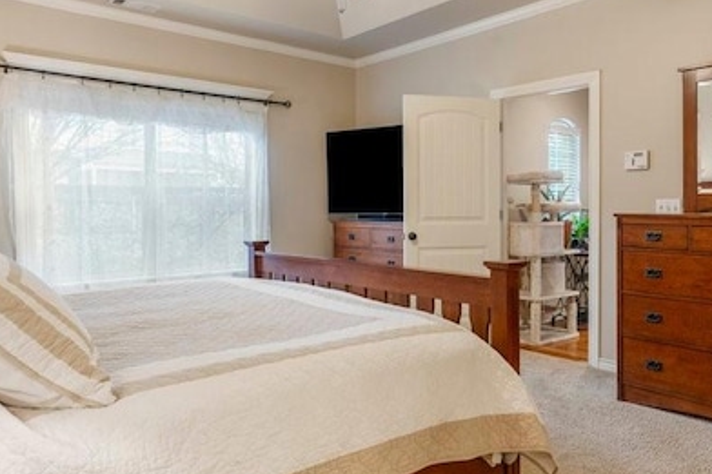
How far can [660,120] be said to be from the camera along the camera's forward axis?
335cm

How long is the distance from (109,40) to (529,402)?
154 inches

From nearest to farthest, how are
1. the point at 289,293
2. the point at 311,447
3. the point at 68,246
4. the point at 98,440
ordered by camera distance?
the point at 98,440 < the point at 311,447 < the point at 289,293 < the point at 68,246

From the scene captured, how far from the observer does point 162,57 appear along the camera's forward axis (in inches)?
178

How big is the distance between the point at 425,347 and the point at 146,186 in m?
3.26

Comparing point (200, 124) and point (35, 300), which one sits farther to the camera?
point (200, 124)

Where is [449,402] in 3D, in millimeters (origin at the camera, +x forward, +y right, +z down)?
(1756, 295, 512)

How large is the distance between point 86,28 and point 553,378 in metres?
4.04

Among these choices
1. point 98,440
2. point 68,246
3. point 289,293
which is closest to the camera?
point 98,440

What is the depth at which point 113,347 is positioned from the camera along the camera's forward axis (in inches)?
72.0

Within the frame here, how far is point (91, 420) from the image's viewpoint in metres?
1.27

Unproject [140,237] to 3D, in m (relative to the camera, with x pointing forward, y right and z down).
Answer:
(4.38, -1.58, 0.00)

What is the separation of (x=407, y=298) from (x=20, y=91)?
3.05 m

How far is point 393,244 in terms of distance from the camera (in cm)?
480

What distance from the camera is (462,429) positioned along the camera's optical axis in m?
1.77

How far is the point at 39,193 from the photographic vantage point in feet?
13.0

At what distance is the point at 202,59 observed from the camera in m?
4.70

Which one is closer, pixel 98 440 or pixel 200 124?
pixel 98 440

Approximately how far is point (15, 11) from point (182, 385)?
3.62 meters

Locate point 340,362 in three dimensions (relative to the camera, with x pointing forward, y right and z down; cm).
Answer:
(160, -4, 35)

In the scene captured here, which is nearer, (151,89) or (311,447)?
(311,447)

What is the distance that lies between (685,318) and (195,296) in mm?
2480

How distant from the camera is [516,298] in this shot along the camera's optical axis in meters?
1.96
